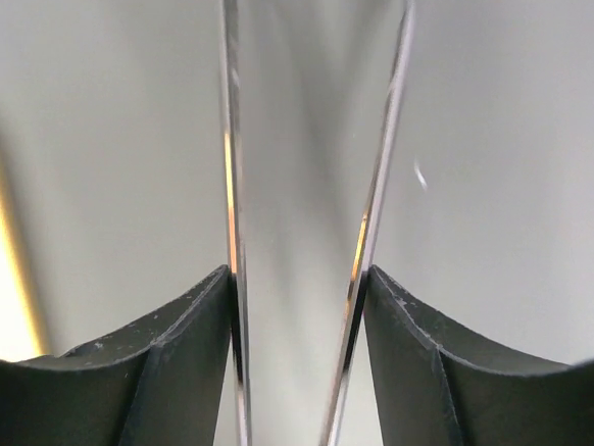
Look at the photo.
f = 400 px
lens-to-point at (91, 254) distance (m): 0.201
measured distance the point at (379, 215) to the point at (490, 152) (m): 0.057
Euclidean distance the point at (142, 119) to the point at (352, 284) (m): 0.125
